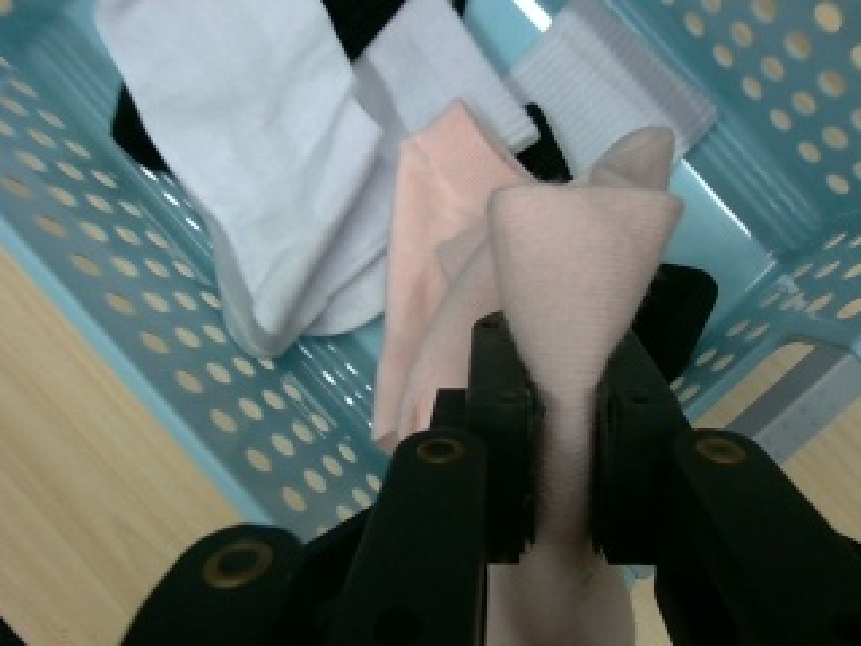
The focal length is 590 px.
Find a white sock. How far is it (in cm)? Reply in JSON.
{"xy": [593, 74], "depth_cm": 21.8}
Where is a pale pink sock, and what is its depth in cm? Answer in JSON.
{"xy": [458, 165], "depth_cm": 19.1}
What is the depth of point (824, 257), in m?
0.20
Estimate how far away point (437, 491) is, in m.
0.06
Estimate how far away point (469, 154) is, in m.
0.19
